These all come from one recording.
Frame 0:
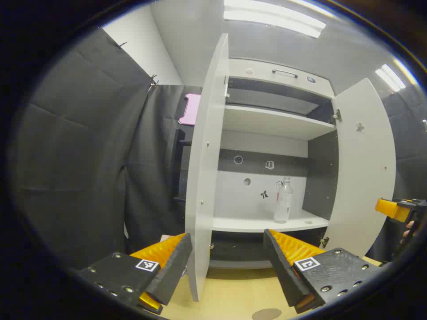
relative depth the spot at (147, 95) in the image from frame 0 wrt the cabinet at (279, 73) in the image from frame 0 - 598 millimeters.
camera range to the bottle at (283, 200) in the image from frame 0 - 428 millimeters.
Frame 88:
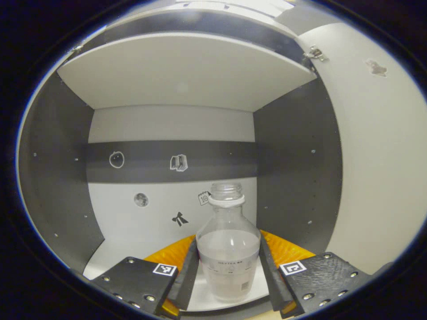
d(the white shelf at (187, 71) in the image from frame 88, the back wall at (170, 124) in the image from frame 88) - 173 millimeters.
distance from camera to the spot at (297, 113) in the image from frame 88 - 254 millimeters.
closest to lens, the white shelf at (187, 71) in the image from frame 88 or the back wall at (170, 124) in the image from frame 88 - The white shelf.
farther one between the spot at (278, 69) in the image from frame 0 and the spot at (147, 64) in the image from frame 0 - The spot at (147, 64) in the image from frame 0.
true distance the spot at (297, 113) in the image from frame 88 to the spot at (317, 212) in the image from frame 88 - 236 millimeters.
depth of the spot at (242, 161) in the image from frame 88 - 407 millimeters.
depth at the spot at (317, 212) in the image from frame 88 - 199 millimeters.
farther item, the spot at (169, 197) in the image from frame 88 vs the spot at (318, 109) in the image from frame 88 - The spot at (169, 197) in the image from frame 88.
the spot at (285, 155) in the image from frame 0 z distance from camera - 661 millimeters.
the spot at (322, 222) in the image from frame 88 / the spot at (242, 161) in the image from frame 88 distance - 282 millimeters.
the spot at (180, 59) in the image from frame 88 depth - 174 millimeters.
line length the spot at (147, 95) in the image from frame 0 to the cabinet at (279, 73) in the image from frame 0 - 1060 millimeters.
